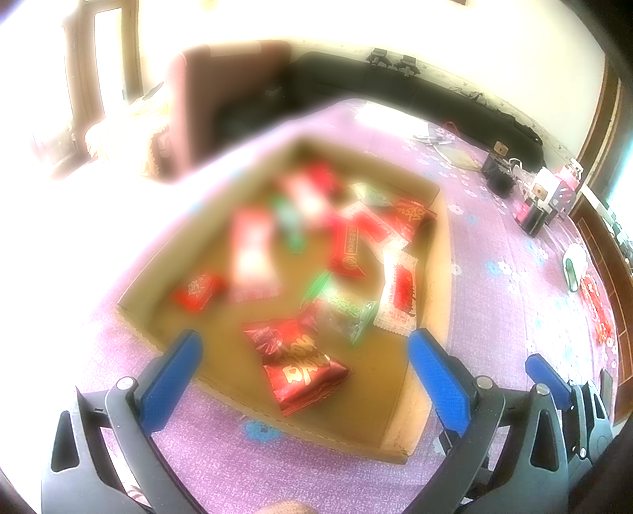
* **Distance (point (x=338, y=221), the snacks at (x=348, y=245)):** 2.7cm
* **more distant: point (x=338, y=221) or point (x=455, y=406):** Point (x=338, y=221)
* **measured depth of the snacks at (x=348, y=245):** 19.8cm
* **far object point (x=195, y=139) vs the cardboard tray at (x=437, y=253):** Point (x=195, y=139)
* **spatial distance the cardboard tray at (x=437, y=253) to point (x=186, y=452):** 25.8cm
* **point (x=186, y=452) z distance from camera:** 10.0cm
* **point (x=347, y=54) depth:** 120.7cm
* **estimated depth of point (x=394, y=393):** 14.5cm
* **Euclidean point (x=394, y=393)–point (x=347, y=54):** 184.5cm
